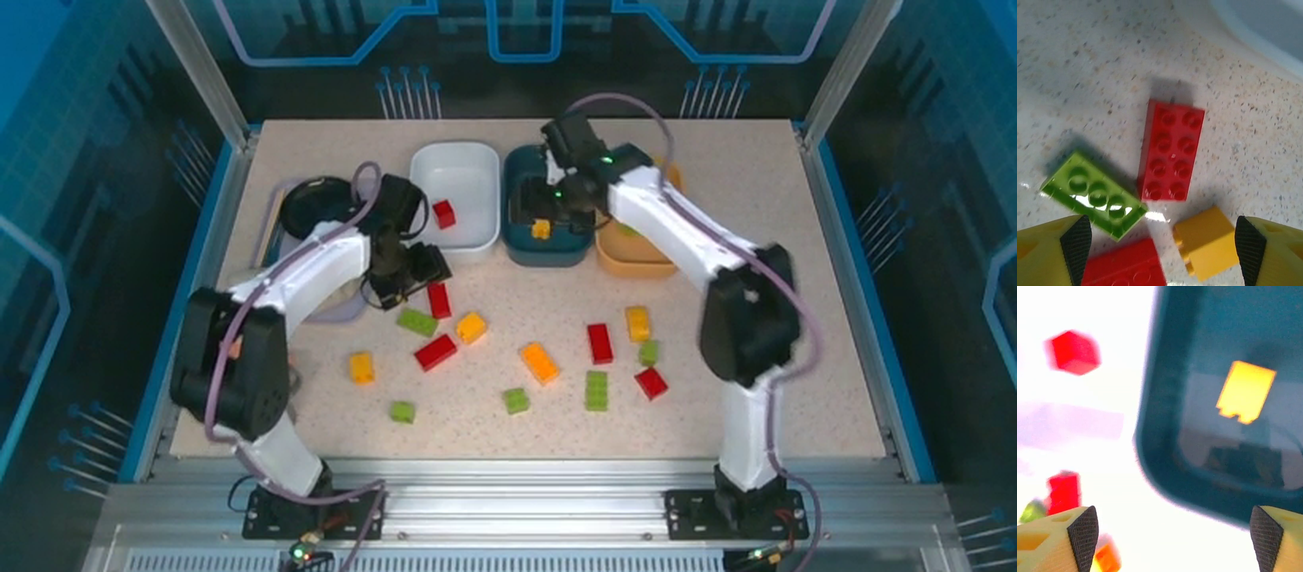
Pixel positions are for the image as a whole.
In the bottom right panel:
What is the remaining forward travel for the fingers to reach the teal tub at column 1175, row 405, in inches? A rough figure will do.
6 in

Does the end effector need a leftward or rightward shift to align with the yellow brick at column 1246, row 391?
right

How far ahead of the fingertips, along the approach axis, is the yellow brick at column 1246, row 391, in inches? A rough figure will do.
4 in

